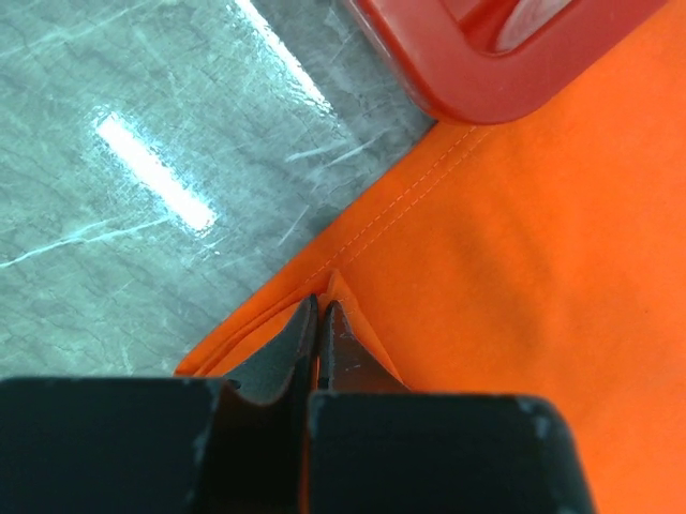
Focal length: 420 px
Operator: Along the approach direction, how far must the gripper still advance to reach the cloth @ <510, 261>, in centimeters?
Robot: Around 3.6 cm forward.
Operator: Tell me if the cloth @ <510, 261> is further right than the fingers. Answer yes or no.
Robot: yes
